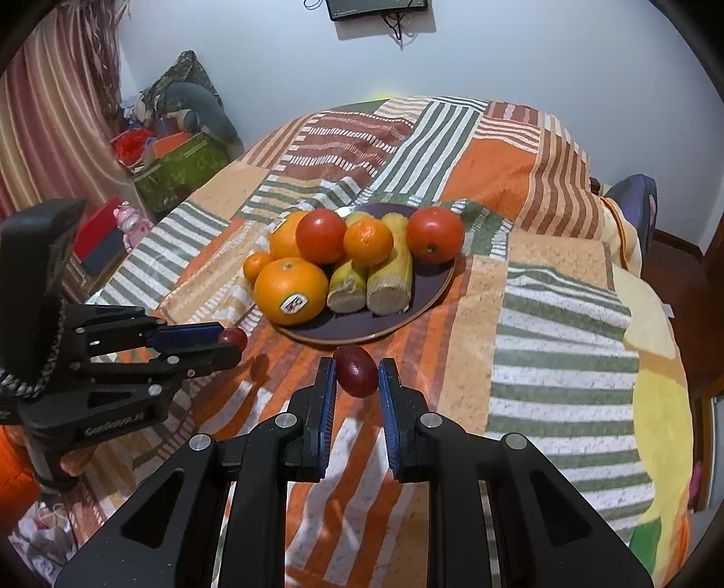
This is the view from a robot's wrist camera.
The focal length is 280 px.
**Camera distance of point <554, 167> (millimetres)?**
It's roughly 319 millimetres from the lens.

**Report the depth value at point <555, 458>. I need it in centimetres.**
Depth: 11.9 centimetres.

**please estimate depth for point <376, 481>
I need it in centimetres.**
I'd estimate 13.4 centimetres.

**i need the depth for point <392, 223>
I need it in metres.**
It's roughly 0.251 metres from the lens.

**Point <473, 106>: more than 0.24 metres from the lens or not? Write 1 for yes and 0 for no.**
1

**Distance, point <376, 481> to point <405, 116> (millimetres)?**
I get 531 millimetres.

